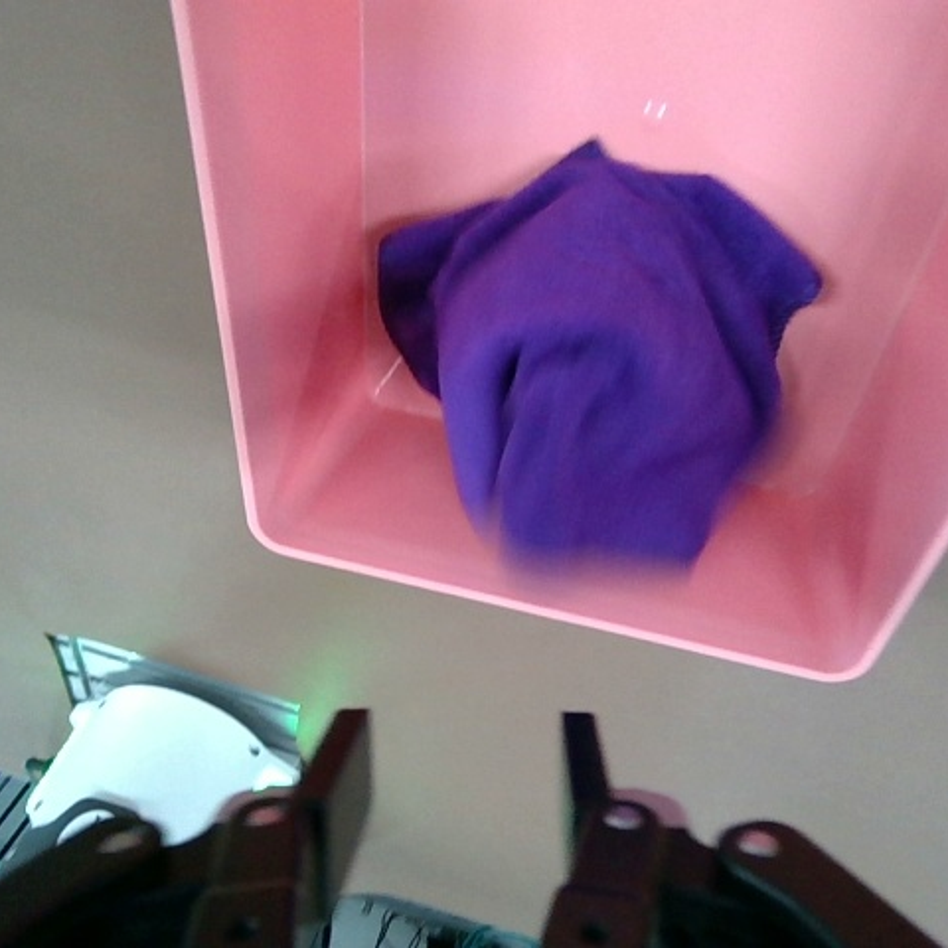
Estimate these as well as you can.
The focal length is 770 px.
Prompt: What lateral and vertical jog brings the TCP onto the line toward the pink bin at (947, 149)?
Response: right: 161 millimetres, up: 162 millimetres

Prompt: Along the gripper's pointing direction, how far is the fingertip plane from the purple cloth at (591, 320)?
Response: approx. 99 millimetres

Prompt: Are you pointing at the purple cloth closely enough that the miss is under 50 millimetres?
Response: nope

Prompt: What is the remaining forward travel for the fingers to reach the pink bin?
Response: approx. 119 millimetres

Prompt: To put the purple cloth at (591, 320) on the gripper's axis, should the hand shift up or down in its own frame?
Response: up

